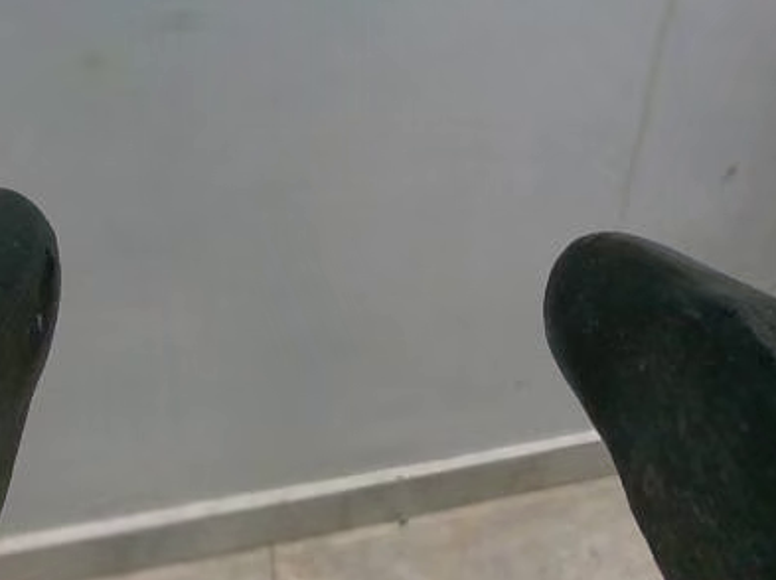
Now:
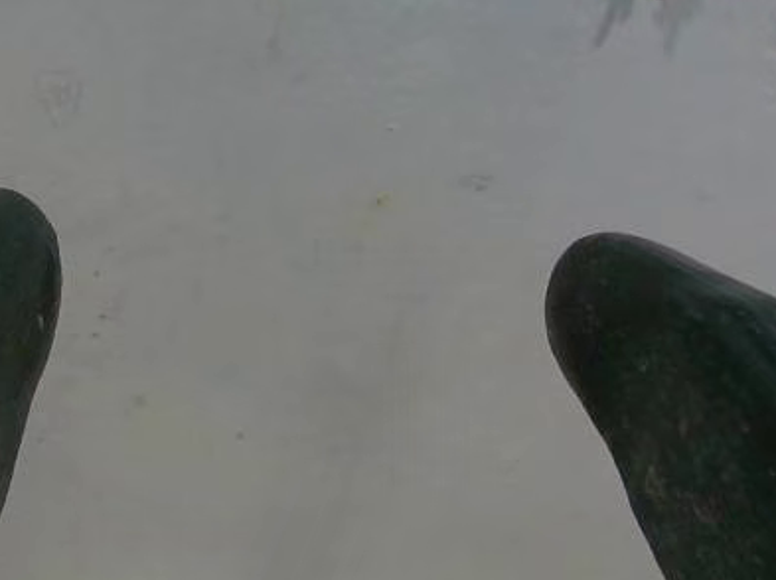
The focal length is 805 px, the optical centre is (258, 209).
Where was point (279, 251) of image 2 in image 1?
[15, 125]
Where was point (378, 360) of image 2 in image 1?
[147, 209]
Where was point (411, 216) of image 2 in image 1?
[125, 67]
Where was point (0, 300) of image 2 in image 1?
on the gripper
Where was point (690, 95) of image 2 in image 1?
out of view
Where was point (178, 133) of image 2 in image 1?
out of view
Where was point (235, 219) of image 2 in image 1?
out of view
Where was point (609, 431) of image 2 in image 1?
on the gripper
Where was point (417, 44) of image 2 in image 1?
out of view
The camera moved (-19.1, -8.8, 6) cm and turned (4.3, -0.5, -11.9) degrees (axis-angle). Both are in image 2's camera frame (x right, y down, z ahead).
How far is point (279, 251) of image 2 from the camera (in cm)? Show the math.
In image 1: (15, 125)
Lens distortion: small
Without the rotation = (15, 125) rotated by (-4.3, 0.5, 11.9) degrees = (40, 138)
Disparity in x = 40 - 279 = -239 px
Pixels from centre = 40 - 258 = -218 px
Depth = (focal length * move right - pixels from centre * move ahead) / disparity = (805 * (-19.1) - (-218) * 6) / (-239) = (-15375.5 - (-1308)) / (-239) = -14067.5 / (-239) = 58.9 cm
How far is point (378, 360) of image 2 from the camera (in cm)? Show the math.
In image 1: (147, 209)
Lens distortion: small
Without the rotation = (147, 209) rotated by (-4.3, 0.5, 11.9) degrees = (150, 247)
Disparity in x = 150 - 378 = -228 px
Pixels from centre = 150 - 258 = -108 px
Depth = (focal length * move right - pixels from centre * move ahead) / disparity = (805 * (-19.1) - (-108) * 6) / (-228) = (-15375.5 - (-648)) / (-228) = -14727.5 / (-228) = 64.6 cm
